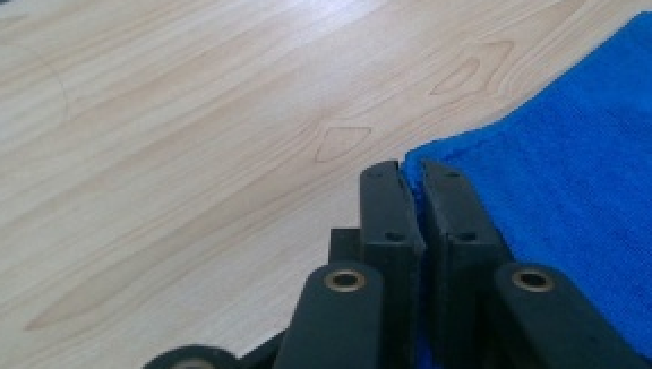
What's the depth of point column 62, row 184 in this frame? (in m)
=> 0.217
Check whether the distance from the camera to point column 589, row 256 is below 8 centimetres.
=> no
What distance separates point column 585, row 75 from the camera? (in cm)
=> 23.9
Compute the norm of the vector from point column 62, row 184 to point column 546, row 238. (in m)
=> 0.205
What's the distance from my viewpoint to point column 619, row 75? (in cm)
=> 23.8
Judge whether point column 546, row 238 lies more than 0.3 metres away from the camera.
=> no
